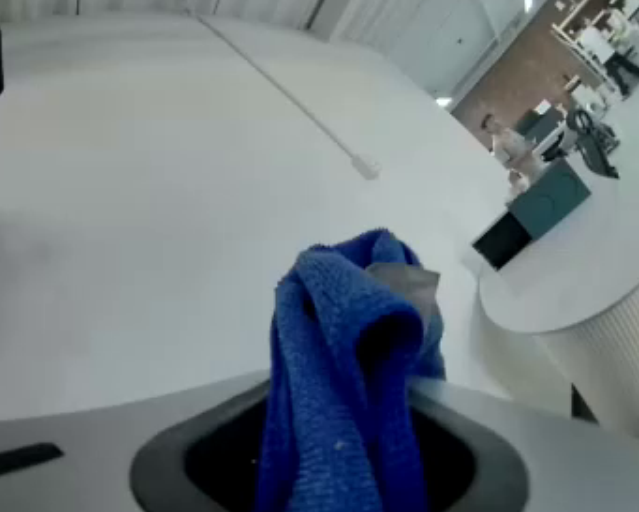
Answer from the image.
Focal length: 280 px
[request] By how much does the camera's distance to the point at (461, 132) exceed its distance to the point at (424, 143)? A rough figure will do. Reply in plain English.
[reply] by 27 in
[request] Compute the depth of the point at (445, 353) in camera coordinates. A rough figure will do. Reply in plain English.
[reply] That's 26 in.
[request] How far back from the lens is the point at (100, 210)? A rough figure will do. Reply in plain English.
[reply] Its depth is about 18 in.
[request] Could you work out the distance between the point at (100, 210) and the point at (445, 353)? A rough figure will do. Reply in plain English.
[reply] ~32 in
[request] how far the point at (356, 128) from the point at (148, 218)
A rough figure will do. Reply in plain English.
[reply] Around 37 in.
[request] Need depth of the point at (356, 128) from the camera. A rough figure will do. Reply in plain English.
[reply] Depth: 45 in.
